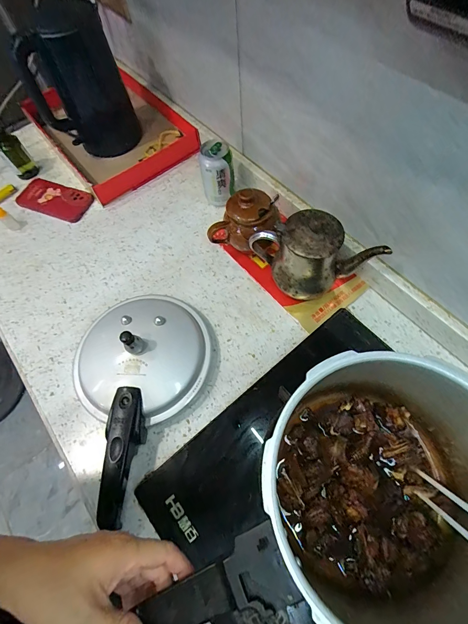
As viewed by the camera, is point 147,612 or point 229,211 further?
point 229,211

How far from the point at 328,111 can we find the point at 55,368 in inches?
23.27

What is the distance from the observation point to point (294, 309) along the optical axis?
55.3 centimetres

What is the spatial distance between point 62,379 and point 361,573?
484 millimetres

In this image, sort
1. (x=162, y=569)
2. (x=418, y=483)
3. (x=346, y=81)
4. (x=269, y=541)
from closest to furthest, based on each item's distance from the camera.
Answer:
(x=269, y=541) < (x=162, y=569) < (x=418, y=483) < (x=346, y=81)

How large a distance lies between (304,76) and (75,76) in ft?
1.861

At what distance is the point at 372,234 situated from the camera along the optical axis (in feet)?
1.695

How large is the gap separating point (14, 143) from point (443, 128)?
2.692 feet

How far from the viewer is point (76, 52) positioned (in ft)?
2.162

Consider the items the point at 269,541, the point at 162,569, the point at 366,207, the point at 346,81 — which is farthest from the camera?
the point at 366,207

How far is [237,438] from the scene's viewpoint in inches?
18.29

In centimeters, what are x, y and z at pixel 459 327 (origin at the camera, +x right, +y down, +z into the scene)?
(33.0, 2.3, 46.2)

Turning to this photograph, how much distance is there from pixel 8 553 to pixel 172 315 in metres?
0.337

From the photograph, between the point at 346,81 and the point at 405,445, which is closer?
the point at 405,445

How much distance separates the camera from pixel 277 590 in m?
0.225

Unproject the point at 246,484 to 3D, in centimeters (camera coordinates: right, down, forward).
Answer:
(1.7, 24.1, 44.0)

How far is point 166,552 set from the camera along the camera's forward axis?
257mm

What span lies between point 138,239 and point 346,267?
40.1 cm

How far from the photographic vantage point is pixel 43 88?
2.440ft

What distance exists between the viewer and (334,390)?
0.398 m

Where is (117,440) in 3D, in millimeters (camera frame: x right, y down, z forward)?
(-159, 175, 430)

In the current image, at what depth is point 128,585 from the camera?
26.8 centimetres

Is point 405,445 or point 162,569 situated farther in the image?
point 405,445
